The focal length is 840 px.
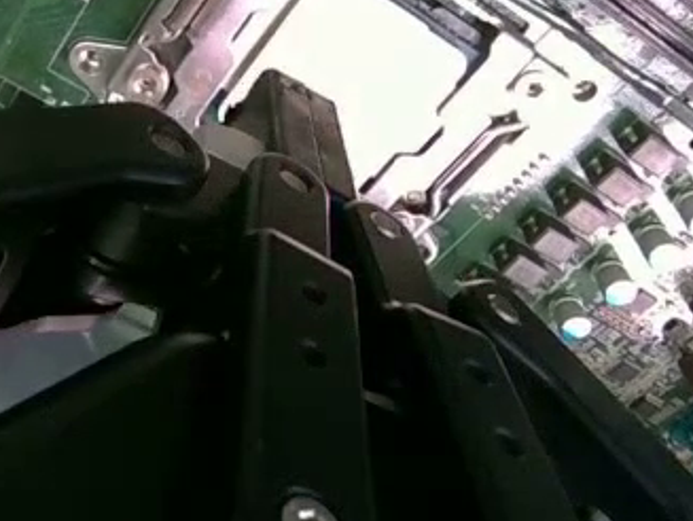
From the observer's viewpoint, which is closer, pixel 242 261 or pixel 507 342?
pixel 242 261

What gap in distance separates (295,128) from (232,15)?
1.55 inches

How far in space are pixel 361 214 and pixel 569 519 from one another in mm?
56

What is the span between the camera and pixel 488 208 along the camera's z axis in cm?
21.3

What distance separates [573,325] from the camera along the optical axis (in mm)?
228

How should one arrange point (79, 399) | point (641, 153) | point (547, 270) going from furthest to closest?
point (547, 270) > point (641, 153) > point (79, 399)

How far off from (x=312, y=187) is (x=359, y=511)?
0.200 feet

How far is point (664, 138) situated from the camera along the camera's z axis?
0.200 metres

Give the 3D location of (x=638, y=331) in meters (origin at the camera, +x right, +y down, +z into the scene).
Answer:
(0.078, 0.018, 0.244)

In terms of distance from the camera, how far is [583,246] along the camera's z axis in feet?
0.732

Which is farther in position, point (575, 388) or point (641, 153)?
point (641, 153)

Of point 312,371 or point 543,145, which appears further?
point 543,145

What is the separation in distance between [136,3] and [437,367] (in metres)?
0.113

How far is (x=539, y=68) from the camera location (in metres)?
0.184

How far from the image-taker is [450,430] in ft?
0.293

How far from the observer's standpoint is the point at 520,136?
19.7 cm

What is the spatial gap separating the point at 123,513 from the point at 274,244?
0.130 ft

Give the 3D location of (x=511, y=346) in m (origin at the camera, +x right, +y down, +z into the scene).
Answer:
(0.022, 0.011, 0.120)

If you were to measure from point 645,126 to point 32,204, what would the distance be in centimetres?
15.1

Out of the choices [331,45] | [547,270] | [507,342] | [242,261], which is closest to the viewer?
[242,261]

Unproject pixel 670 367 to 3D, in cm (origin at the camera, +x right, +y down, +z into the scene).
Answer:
(9.0, 2.9, 25.4)

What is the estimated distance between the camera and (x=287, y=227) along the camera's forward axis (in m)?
0.110

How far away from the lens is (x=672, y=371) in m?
0.255
